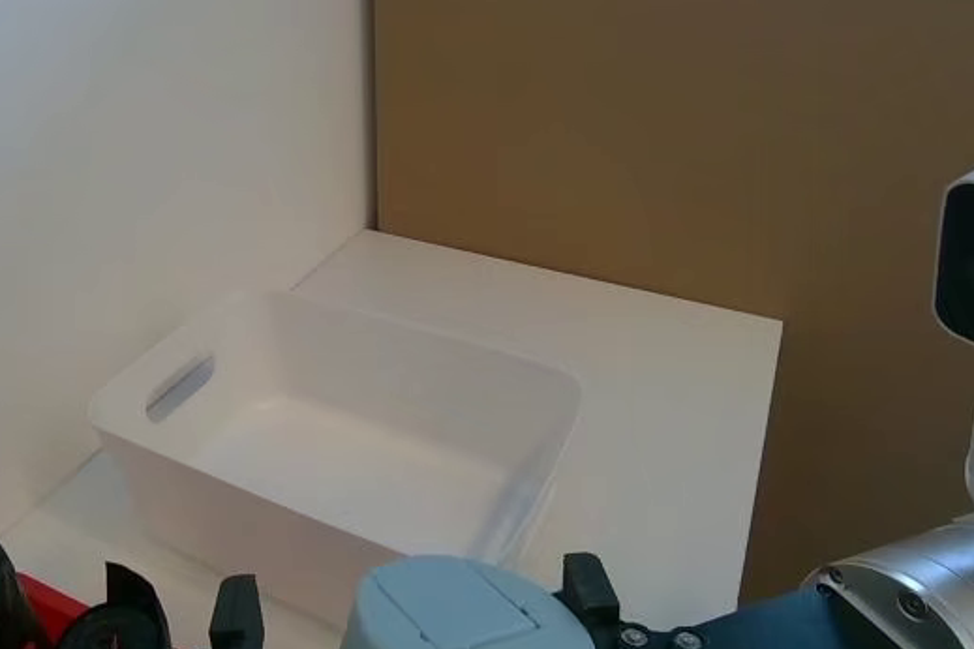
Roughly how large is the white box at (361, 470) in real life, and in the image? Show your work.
Real size ≈ 31.9 cm
Edges: (98, 394), (531, 520)
Apparent size = √((531 - 98)² + (520 - 394)²) = 451 px
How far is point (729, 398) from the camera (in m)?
0.661
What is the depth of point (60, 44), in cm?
49.0
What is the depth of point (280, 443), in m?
0.626
